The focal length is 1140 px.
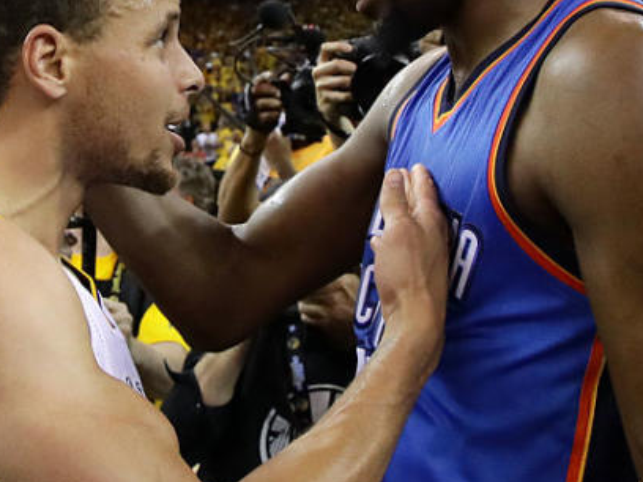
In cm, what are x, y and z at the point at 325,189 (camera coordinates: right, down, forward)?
(1, -9, 204)

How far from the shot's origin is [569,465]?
150 centimetres

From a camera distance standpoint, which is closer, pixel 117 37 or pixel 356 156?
pixel 117 37

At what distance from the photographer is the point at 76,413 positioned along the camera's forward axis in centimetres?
117

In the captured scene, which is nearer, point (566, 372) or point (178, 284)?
point (566, 372)

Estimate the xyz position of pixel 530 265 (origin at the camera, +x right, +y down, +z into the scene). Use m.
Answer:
(0.26, 0.03, 1.49)

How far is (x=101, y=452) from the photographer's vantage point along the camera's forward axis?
116cm

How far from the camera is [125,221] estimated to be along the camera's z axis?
6.42ft

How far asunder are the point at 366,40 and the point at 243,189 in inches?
52.9

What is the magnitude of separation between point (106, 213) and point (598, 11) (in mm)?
885

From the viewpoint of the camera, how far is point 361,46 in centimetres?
252

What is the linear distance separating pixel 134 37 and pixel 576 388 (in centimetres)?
74

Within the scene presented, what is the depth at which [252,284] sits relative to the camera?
2.02 metres

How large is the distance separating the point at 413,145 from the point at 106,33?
50 cm

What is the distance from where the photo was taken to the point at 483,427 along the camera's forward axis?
5.05 ft

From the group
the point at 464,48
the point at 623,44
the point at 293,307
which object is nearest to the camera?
the point at 623,44

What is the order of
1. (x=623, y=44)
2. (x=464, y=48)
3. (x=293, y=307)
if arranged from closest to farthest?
(x=623, y=44)
(x=464, y=48)
(x=293, y=307)

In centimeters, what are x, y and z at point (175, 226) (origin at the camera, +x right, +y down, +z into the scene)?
(-26, -3, 198)

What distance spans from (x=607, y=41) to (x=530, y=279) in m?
0.31

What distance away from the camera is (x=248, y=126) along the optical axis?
11.4ft

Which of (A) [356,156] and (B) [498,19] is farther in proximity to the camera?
(A) [356,156]

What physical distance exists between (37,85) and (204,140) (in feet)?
39.4

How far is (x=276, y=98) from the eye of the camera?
325cm
